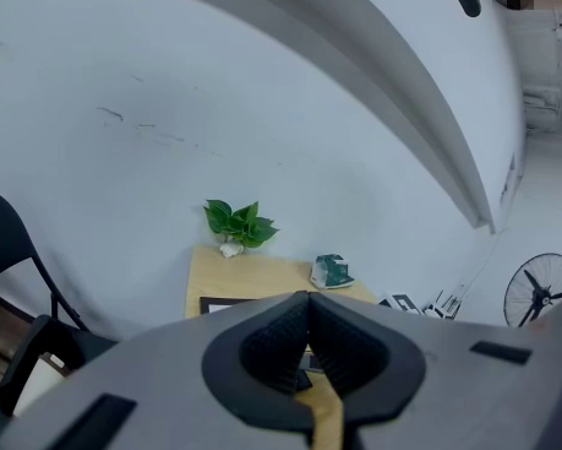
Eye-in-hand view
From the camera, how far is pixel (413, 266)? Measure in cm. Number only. 104.0
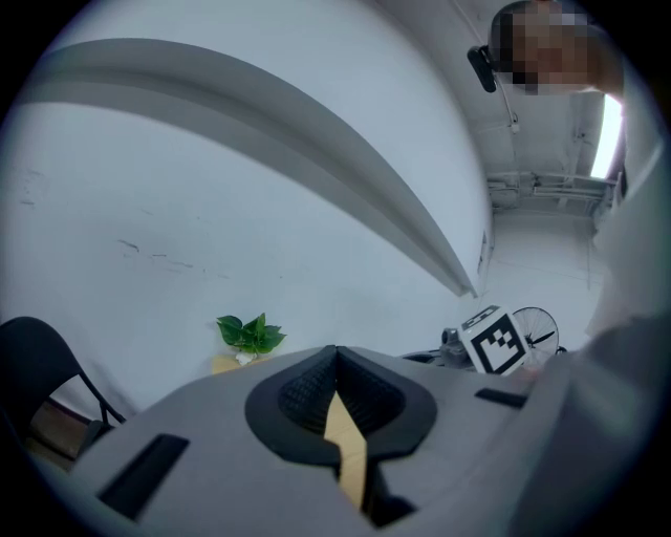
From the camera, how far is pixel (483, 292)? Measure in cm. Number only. 206.9
